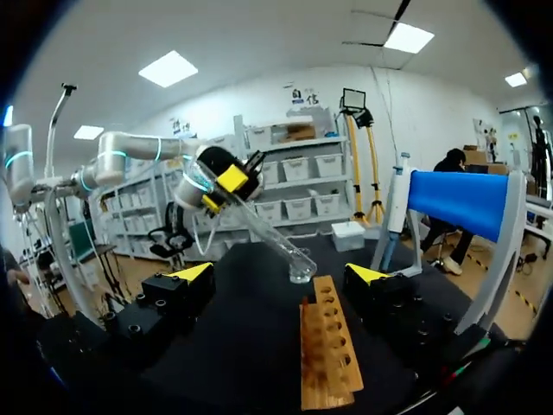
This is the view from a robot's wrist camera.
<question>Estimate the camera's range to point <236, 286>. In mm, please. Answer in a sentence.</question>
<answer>The camera is separated from point <236, 286> by 466 mm.</answer>
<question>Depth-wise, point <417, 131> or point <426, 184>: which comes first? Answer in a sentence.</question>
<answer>Of point <417, 131> and point <426, 184>, the lower depth value goes to point <426, 184>.</answer>
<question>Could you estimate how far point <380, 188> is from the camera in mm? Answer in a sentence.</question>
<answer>The distance from the camera to point <380, 188> is 2248 mm.</answer>
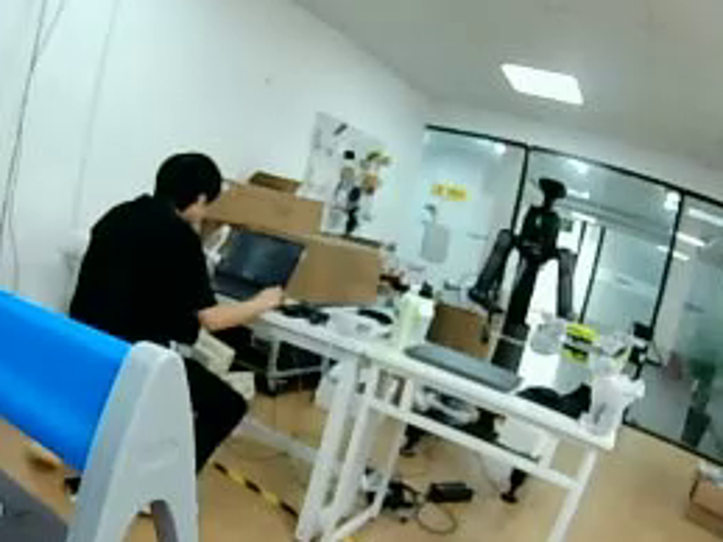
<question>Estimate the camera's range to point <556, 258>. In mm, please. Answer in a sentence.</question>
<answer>The camera is separated from point <556, 258> by 3033 mm.</answer>
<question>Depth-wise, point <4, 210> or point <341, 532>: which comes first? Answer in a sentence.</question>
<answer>Of point <4, 210> and point <341, 532>, the lower depth value goes to point <341, 532>.</answer>
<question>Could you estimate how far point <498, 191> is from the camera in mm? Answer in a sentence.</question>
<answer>The distance from the camera to point <498, 191> is 5901 mm.</answer>
